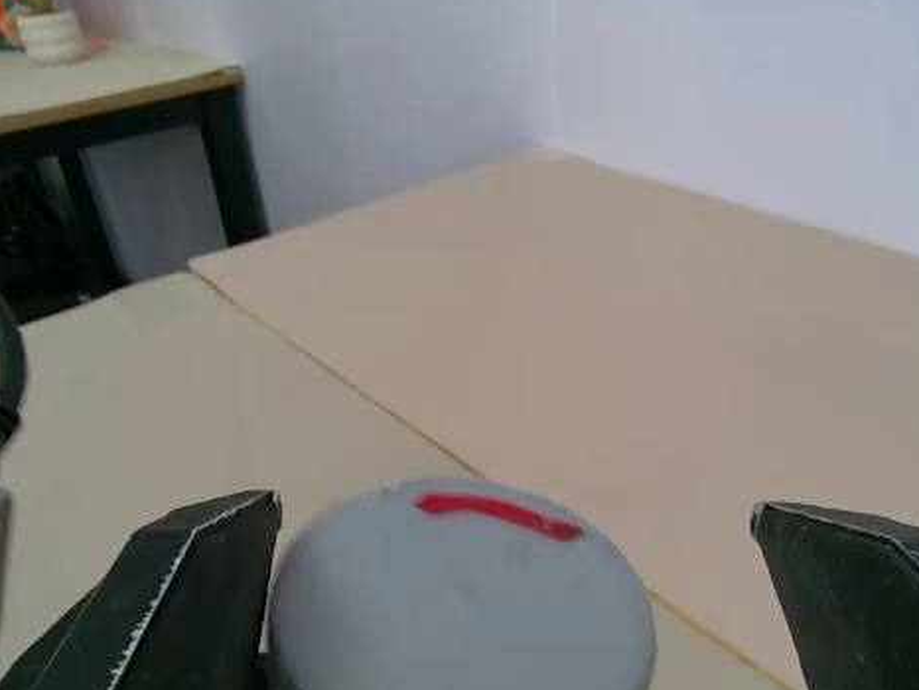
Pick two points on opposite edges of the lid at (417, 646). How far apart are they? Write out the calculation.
Physical span ~ 4.3 cm
Opposite edges: (273, 646), (653, 646)
Apparent span = 653 - 273 = 380 px
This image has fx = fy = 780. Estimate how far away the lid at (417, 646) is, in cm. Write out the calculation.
Distance = focal length * physical span / apparent span = 780 * 4.3 / 380 = 8.8 cm
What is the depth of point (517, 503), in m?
0.104
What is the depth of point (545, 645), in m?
0.086
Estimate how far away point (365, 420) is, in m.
0.438
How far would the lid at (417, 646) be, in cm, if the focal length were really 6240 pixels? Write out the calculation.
Distance = focal length * physical span / apparent span = 6240 * 4.3 / 380 = 70.6 cm
